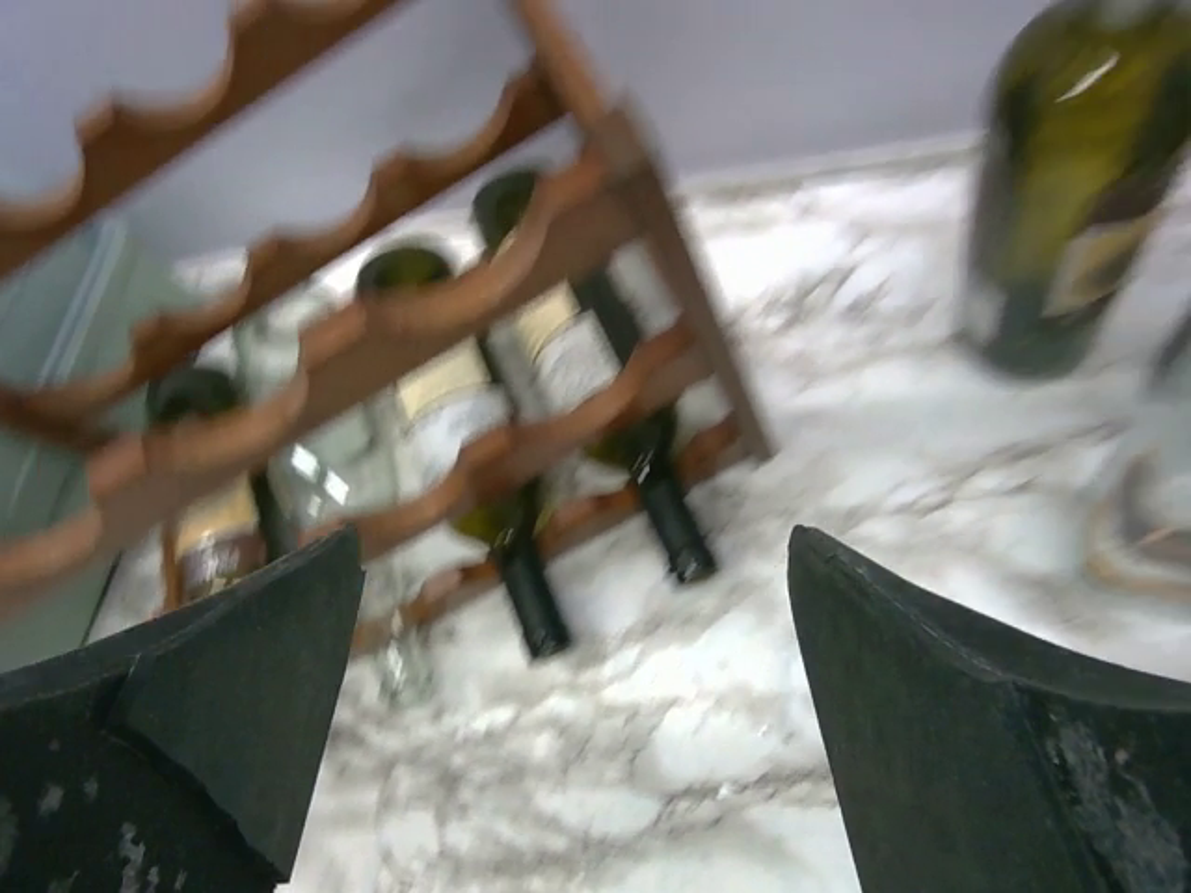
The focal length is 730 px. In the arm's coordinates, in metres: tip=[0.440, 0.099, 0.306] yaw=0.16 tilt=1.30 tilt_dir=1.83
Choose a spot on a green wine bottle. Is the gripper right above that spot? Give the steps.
Green wine bottle: pixel (1072, 170)
Spot straight below the gripper: (777, 684)
Gap right in the picture ~ 0.147 m
Gap up in the picture ~ 0.153 m
Picture right, in the arm's axes = (cos(yaw), sin(yaw)) = (cos(0.16), sin(0.16)) = (0.987, 0.159)
Picture up, in the arm's axes = (-sin(yaw), cos(yaw)) = (-0.159, 0.987)
Move = gap right * picture right + gap up * picture up = 0.147 * (0.987, 0.159) + 0.153 * (-0.159, 0.987) = (0.121, 0.174) m
Goal = tip + move = (0.440, 0.099) + (0.121, 0.174) = (0.561, 0.273) m
Length of the move = sqrt(0.121**2 + 0.174**2) = 0.212 m
Lined up (within 0.02 m)? 0.212 >= 0.02, so no
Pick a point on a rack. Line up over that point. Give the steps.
Rack: pixel (374, 337)
Spot straight below the gripper: (777, 684)
Gap right in the picture ~ -0.089 m
Gap up in the picture ~ 0.091 m
Picture right, in the arm's axes = (cos(yaw), sin(yaw)) = (cos(0.16), sin(0.16)) = (0.987, 0.159)
Picture up, in the arm's axes = (-sin(yaw), cos(yaw)) = (-0.159, 0.987)
Move = gap right * picture right + gap up * picture up = -0.089 * (0.987, 0.159) + 0.091 * (-0.159, 0.987) = (-0.102, 0.076) m
Goal = tip + move = (0.440, 0.099) + (-0.102, 0.076) = (0.338, 0.175) m
Length of the move = sqrt((-0.102)**2 + 0.076**2) = 0.127 m
Already lined up (within 0.02 m)? 0.127 >= 0.02, so no
